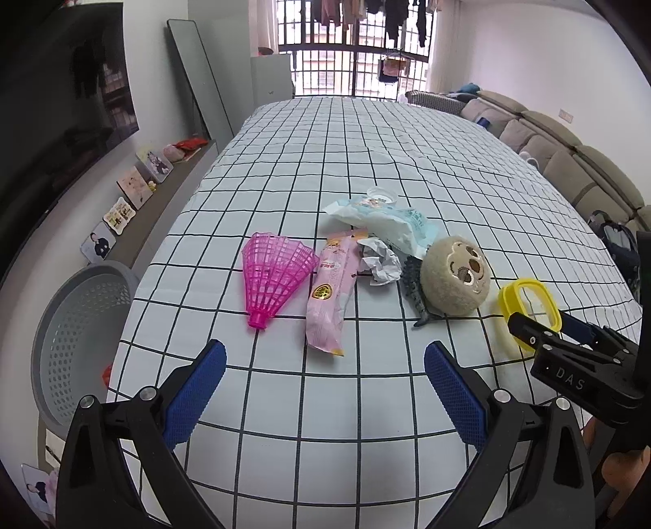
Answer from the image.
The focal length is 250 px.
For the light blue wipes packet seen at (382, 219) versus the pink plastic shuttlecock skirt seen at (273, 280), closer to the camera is the pink plastic shuttlecock skirt.
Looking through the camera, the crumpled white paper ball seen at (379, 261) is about 20 cm away.
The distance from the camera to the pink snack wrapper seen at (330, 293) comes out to 18 cm.
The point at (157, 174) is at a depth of 107 cm.
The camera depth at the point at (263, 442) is 13 cm.
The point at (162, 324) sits 18 cm from the camera.
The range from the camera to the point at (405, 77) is 278 cm.
